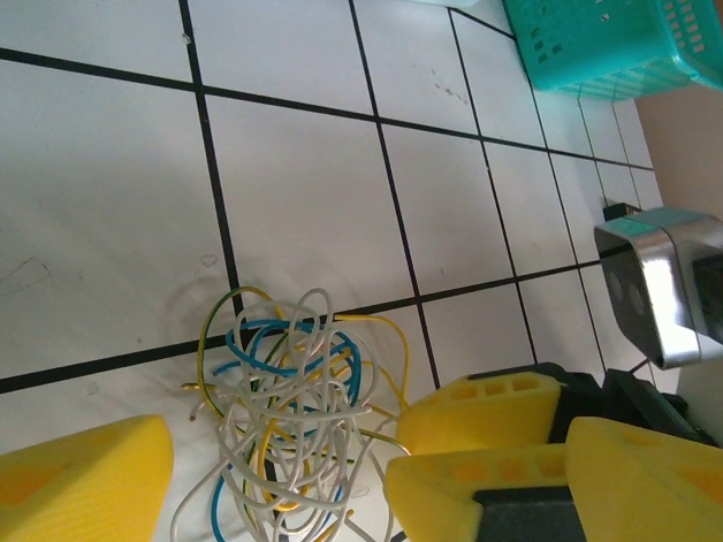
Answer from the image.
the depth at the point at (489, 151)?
Depth: 318 mm.
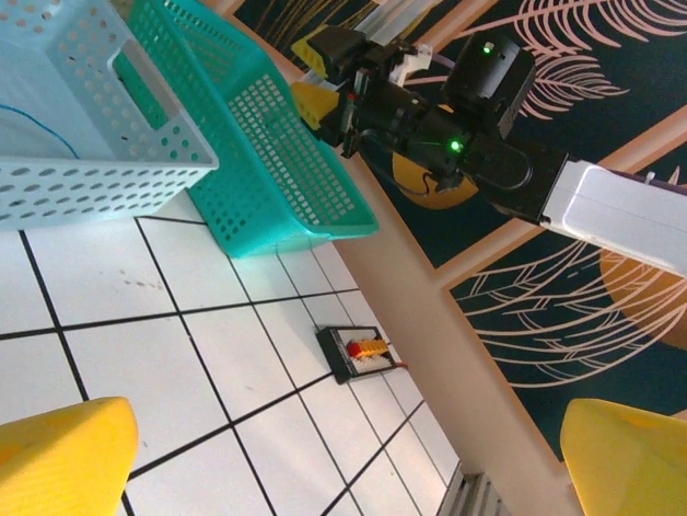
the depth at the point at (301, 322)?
Depth: 506 mm.
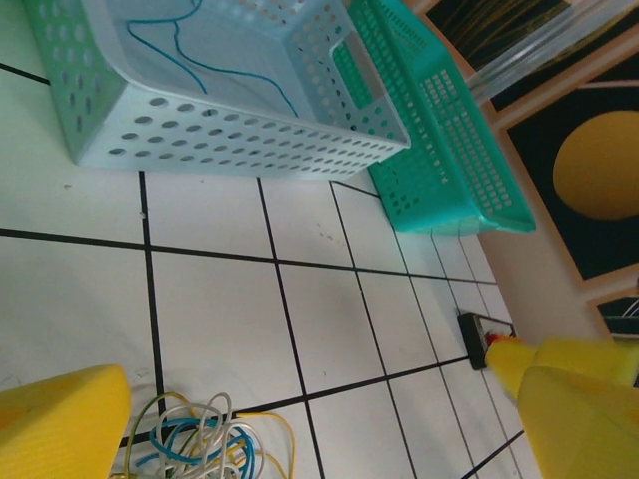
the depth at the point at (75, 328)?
Depth: 184 mm.
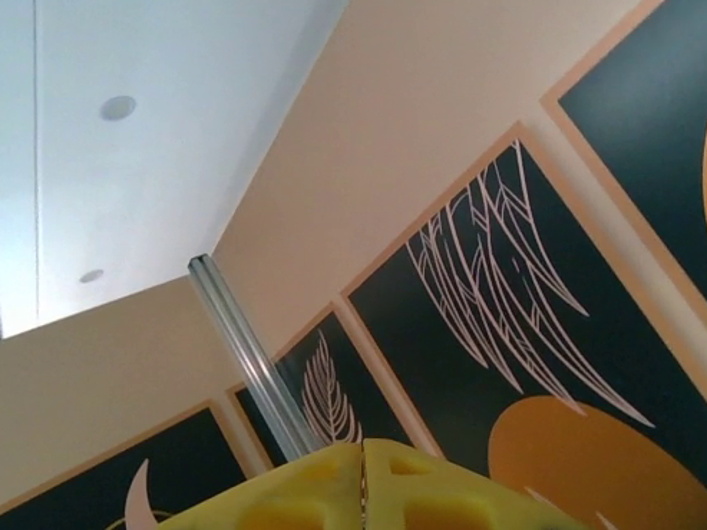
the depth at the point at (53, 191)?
Depth: 2294 mm.
